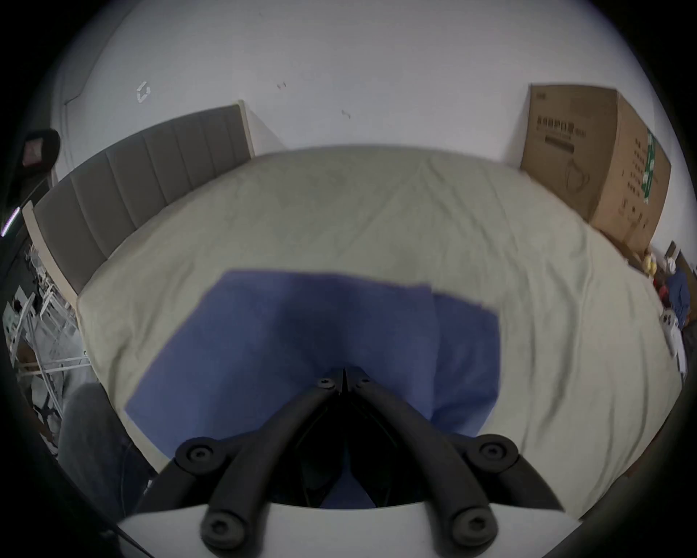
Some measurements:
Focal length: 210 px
Input: Checking: how far is the point at (297,119) from the point at (353,354)?
[A] 167 cm
[B] 118 cm
Output: [B]
Input: how far between the point at (193,208) and the point at (333,383)
[A] 9 cm
[B] 17 cm
[C] 31 cm
[D] 56 cm
Output: [D]
Input: Give me the direct distance from the point at (321,397) to the point at (460,427).
[A] 5 cm
[B] 10 cm
[C] 3 cm
[D] 19 cm
Output: [B]
Input: Can you tell me whether the point at (333,383) or the point at (193,208) is closer to the camera?
[A] the point at (333,383)
[B] the point at (193,208)
Output: [A]
Input: Find the distance between the point at (353,354) and the camera.
[A] 7 cm
[B] 21 cm
[C] 10 cm
[D] 14 cm
Output: [D]
Input: Distance of the point at (321,397) from the lens?
[A] 16 cm
[B] 7 cm
[C] 36 cm
[D] 3 cm
Output: [B]
Input: I'd like the distance from the camera to the point at (525,248).
[A] 3 cm
[B] 23 cm
[C] 12 cm
[D] 7 cm
Output: [B]
